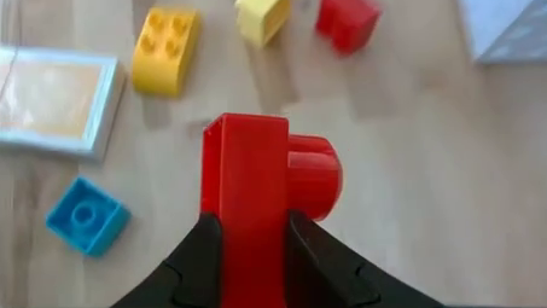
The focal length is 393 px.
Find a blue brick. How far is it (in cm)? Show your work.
Position in the image: (87, 216)
Opposite edges: (61, 197), (116, 240)
Apparent size = √((116 - 61)² + (240 - 197)²) = 70 px
True size ≈ 3.9 cm
Depth = focal length × true size / apparent size = 393 × 3.9 / 70 = 21.9 cm
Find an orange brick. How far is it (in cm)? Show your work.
Position in the image: (162, 52)
Opposite edges: (156, 94), (172, 9)
Apparent size = √((172 - 156)² + (94 - 9)²) = 86 px
True size ≈ 5.9 cm
Depth = focal length × true size / apparent size = 393 × 5.9 / 86 = 27.0 cm
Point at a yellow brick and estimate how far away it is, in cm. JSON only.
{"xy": [263, 7], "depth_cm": 23.8}
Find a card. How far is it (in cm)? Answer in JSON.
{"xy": [43, 100], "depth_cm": 24.6}
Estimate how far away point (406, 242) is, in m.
0.216
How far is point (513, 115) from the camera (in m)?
0.233
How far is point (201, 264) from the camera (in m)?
0.073
